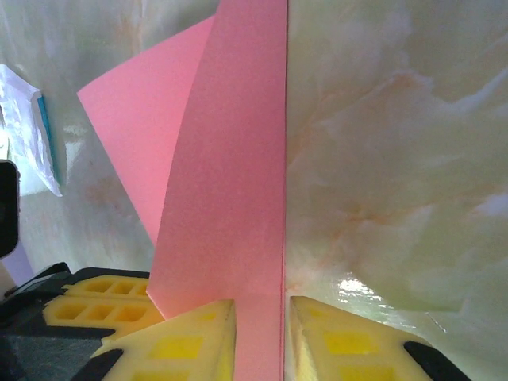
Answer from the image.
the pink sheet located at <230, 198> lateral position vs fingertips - 1.1cm to the left
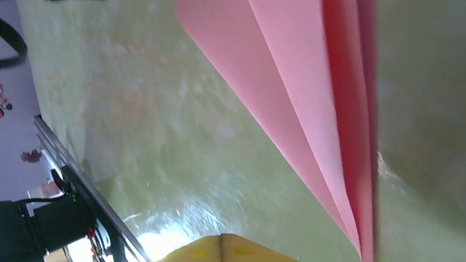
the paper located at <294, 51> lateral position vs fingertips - 2.8cm to the right
